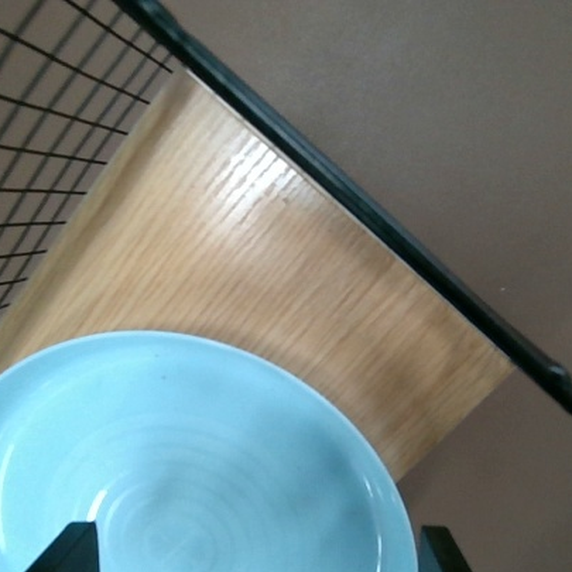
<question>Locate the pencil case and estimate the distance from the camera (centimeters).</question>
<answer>I don't see the pencil case anywhere in the frame.</answer>
